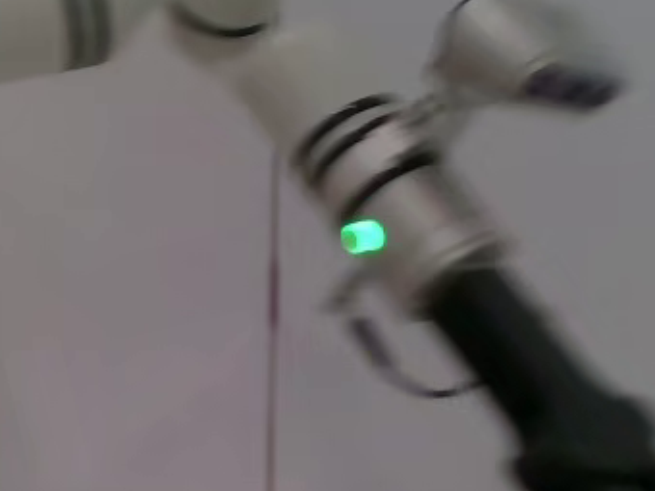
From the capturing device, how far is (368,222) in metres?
0.460

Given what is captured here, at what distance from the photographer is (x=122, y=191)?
2.179 ft

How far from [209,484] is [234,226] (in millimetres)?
153

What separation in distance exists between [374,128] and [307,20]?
22.9 cm

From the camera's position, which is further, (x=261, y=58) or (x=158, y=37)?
(x=158, y=37)

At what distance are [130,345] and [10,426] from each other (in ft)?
0.267

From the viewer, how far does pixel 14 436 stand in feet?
2.186

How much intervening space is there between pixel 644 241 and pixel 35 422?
384 mm

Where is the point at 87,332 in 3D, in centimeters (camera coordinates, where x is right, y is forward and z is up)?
(-13.8, 66.8, -5.0)

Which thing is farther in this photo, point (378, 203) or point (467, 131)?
point (467, 131)

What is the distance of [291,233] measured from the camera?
2.252 ft

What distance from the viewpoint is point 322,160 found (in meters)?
0.468

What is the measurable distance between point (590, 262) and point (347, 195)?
30.8cm

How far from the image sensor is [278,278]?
68.7 cm

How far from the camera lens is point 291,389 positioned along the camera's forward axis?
2.283 feet

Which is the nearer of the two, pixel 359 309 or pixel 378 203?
pixel 378 203

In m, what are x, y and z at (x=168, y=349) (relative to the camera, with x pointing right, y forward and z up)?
(-0.093, 0.679, -0.061)

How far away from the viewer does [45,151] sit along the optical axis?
2.144ft

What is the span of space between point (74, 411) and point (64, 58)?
12.91 inches

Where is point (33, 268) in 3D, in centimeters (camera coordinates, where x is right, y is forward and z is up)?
(-16.8, 65.9, -1.3)

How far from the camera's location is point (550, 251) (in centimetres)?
72.3
